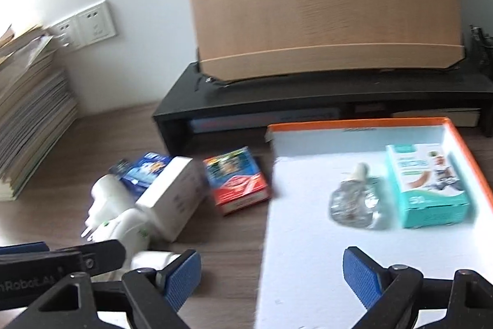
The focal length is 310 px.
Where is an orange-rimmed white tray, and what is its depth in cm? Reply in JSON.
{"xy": [484, 189], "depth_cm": 24.6}
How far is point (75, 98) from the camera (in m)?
0.615
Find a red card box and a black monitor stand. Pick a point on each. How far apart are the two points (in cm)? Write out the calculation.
Red card box: pixel (236, 184), depth ≈ 35.0 cm
Black monitor stand: pixel (327, 97), depth ≈ 36.1 cm
Difference across the image ≈ 15.1 cm
Depth difference = 36.1 - 35.0 = 1.1 cm
Total distance = sqrt(difference across the image^2 + depth difference^2) = sqrt(15.1^2 + 1.1^2) = 15.1 cm
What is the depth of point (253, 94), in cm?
39.0
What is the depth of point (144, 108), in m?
0.595
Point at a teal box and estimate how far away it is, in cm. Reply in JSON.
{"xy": [426, 186], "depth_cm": 28.1}
